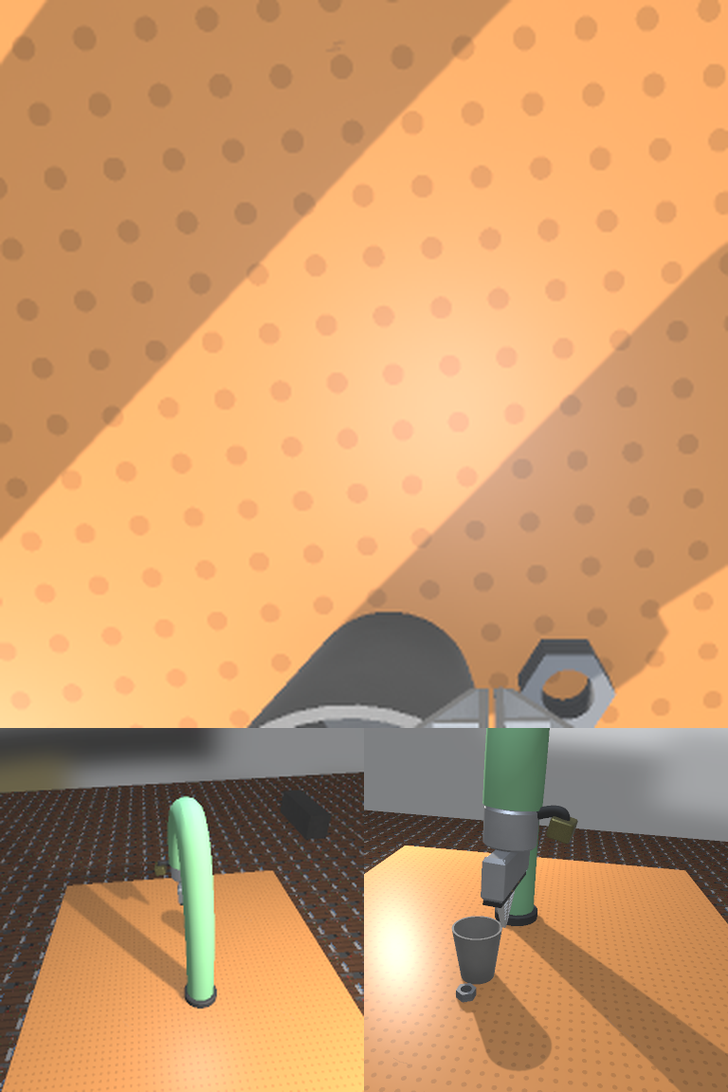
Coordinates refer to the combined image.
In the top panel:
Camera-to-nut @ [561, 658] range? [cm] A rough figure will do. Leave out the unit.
23
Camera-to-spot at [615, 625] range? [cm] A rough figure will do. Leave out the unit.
24
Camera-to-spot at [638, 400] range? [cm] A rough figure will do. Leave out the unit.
24
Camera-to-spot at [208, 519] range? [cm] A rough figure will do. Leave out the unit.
25
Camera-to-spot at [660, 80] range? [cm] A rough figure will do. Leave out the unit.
23
